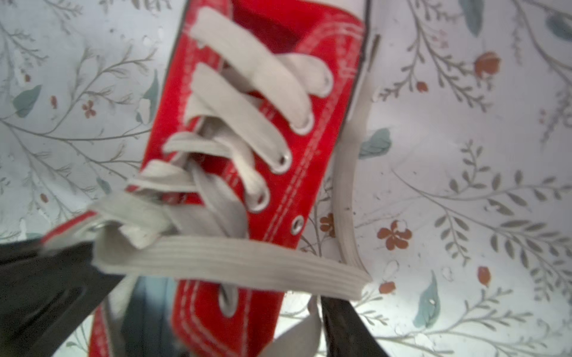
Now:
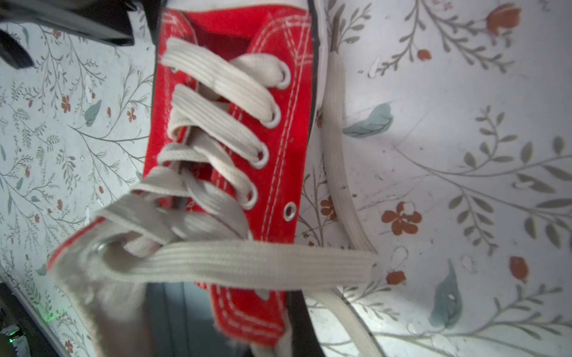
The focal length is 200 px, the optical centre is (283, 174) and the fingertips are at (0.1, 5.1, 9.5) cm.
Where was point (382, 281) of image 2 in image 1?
[375, 291]
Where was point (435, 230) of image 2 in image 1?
[422, 245]
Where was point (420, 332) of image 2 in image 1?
[405, 333]
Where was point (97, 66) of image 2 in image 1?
[32, 40]
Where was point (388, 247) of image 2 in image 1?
[381, 261]
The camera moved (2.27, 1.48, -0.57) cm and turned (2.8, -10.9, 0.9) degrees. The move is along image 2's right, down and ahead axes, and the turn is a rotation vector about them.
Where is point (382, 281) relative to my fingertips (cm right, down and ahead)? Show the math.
Same point in image 1: (375, 291)
Lens distortion: small
Without the rotation = (375, 291) rotated by (-2.8, 10.9, -0.9) degrees = (433, 318)
Disparity in x = 433 − 382 = 51 px
Pixels from centre = 433 − 283 = 150 px
Depth = (focal length × move right − pixels from centre × move ahead) / disparity = (200 × 2.27 − 150 × (-0.57)) / 51 = (454 − (-85.5)) / 51 = 539.5 / 51 = 10.6 cm
Right of the camera ≈ 5.3 cm
Down from the camera ≈ 5.3 cm
From the fingertips = (right, down, depth) − fingertips = (5.3, 5.3, 10.6) − (0.1, 5.1, 9.5) = (5.2, 0.2, 1.1) cm
Is that point where the fingertips would close? no
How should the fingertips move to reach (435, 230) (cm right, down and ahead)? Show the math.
Same point in image 1: (422, 245)
Lens distortion: small
Without the rotation = (422, 245) rotated by (-2.8, 10.9, -0.9) degrees = (494, 267)
Disparity in x = 494 − 435 = 59 px
Pixels from centre = 494 − 283 = 211 px
Depth = (focal length × move right − pixels from centre × move ahead) / disparity = (200 × 2.27 − 211 × (-0.57)) / 59 = (454 − (-120.27)) / 59 = 574.27 / 59 = 9.7 cm
Right of the camera ≈ 7.4 cm
Down from the camera ≈ 2.5 cm
From the fingertips = (right, down, depth) − fingertips = (7.4, 2.5, 9.7) − (0.1, 5.1, 9.5) = (7.3, -2.6, 0.2) cm
Is that point where the fingertips would close? no
